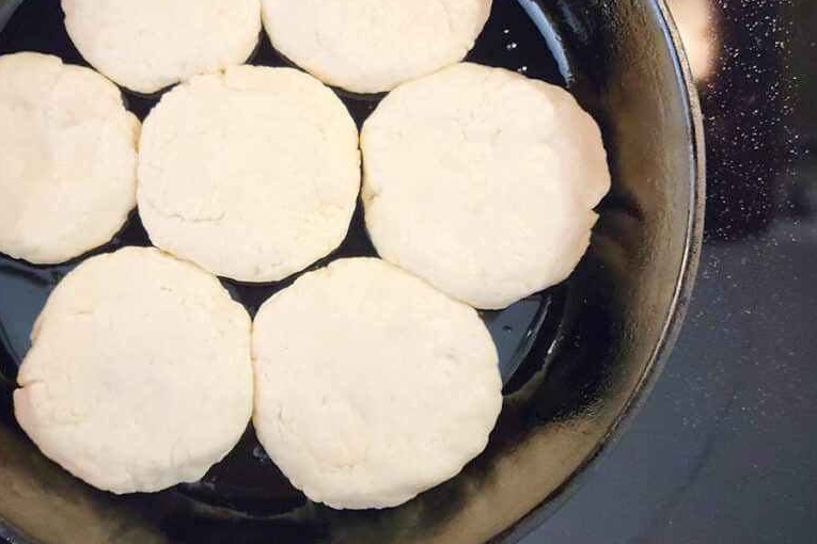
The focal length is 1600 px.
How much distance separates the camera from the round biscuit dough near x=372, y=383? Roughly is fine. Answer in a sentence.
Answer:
In camera coordinates, the round biscuit dough near x=372, y=383 has a depth of 48 cm.
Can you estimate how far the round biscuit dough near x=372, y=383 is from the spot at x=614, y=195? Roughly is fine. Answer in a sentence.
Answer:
Measured point to point, the spot at x=614, y=195 and the round biscuit dough near x=372, y=383 are 10 cm apart.
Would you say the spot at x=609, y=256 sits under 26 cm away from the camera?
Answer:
nope
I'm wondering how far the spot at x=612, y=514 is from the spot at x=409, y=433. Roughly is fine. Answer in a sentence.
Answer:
The direct distance between the spot at x=409, y=433 and the spot at x=612, y=514 works out to 7 cm.
